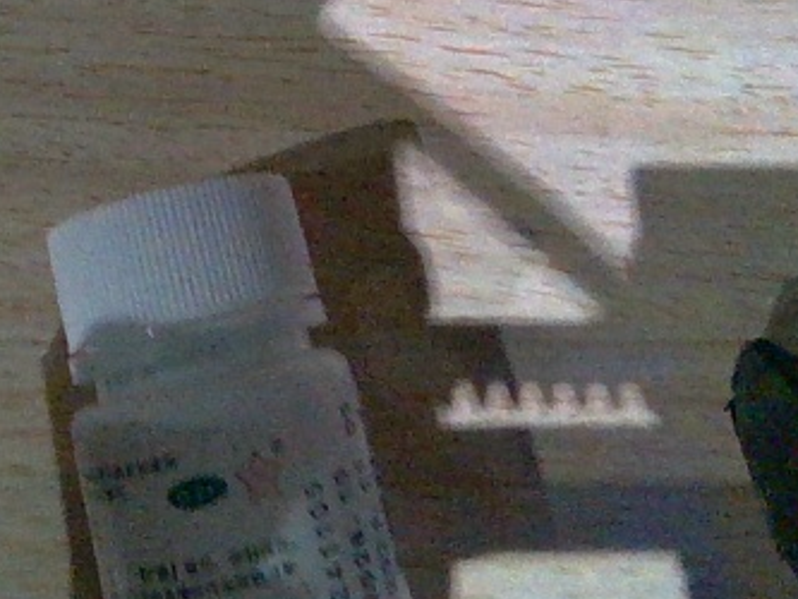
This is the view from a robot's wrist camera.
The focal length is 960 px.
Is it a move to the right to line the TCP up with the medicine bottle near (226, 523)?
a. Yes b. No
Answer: b
